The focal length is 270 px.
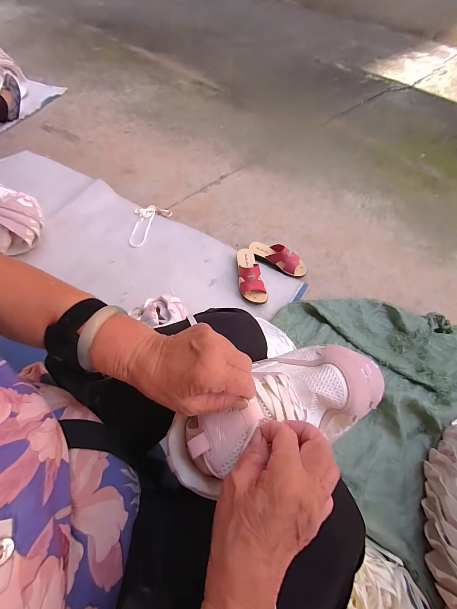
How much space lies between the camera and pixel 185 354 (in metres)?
0.234

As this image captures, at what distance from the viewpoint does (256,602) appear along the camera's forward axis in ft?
0.563

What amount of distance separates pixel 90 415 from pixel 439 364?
91.0cm

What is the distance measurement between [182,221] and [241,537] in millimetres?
1099

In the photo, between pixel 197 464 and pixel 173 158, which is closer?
pixel 197 464

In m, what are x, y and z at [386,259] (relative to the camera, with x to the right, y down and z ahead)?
(0.626, -0.182, 1.070)

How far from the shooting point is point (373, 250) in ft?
3.549

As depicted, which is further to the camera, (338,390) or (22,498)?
(338,390)

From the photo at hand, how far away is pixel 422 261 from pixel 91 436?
1245mm

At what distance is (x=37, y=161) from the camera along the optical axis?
4.205 ft

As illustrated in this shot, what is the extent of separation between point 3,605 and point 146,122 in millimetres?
1854

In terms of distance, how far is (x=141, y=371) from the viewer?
236mm

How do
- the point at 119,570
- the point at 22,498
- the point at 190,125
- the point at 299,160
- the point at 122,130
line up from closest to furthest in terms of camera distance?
1. the point at 22,498
2. the point at 119,570
3. the point at 299,160
4. the point at 122,130
5. the point at 190,125

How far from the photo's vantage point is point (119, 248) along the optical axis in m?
1.044

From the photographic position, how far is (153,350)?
0.246 m

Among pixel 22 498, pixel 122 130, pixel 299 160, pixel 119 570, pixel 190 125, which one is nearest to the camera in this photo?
pixel 22 498

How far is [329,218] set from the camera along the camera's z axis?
1.144 meters

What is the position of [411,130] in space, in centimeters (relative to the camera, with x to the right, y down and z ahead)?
(105.1, -100.5, 152.5)

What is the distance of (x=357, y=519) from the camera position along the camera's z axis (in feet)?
0.888

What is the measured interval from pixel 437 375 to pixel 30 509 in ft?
3.106

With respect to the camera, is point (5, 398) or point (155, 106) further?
point (155, 106)

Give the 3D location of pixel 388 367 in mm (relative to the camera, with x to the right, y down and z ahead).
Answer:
(476, 185, 814)

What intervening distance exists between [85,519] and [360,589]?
601 mm
